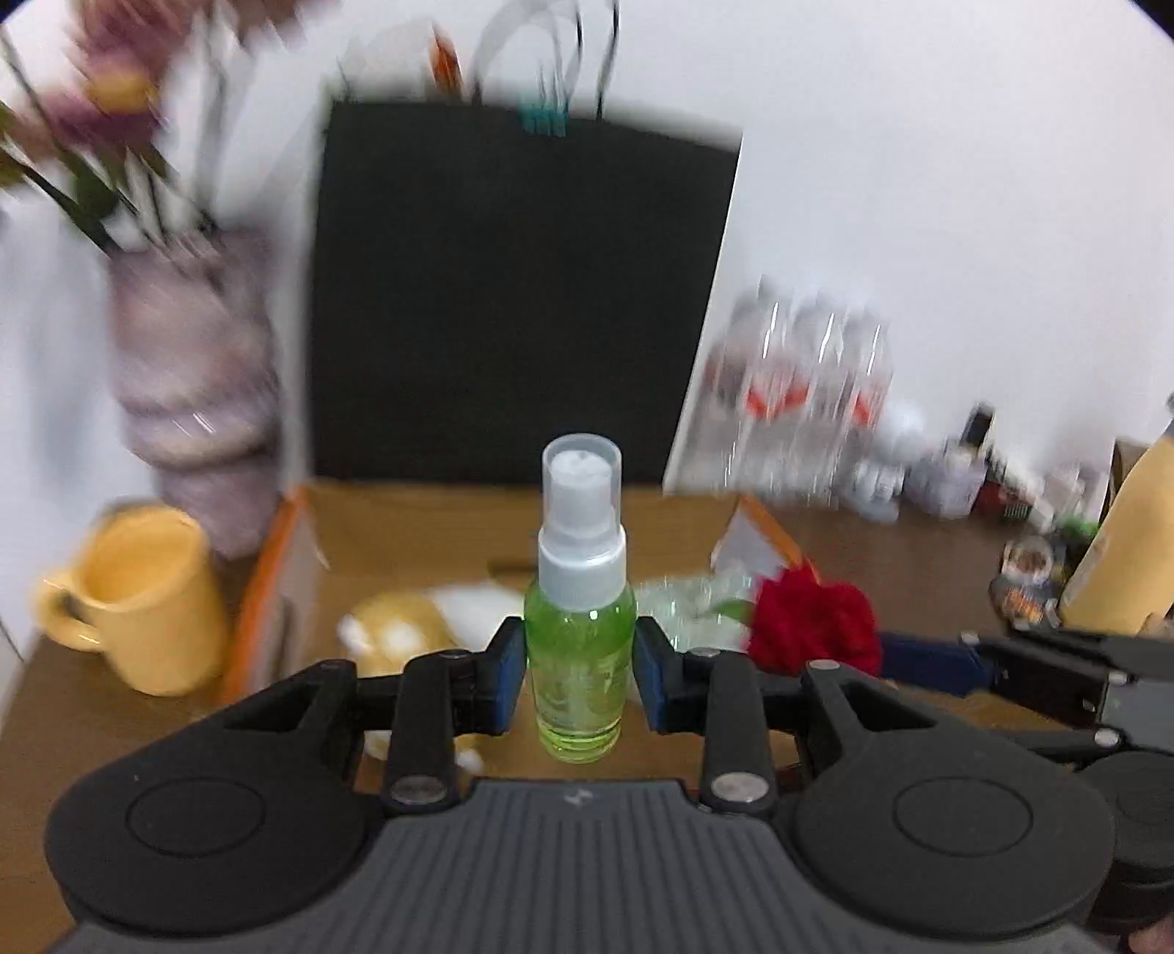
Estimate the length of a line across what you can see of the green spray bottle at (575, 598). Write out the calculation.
True size ~ 2.7 cm
Edges: (525, 598), (634, 598)
Size in the image = 634 - 525 = 109 px
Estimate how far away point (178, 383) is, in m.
0.265
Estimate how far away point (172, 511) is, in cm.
27.8
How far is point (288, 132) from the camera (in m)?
0.295
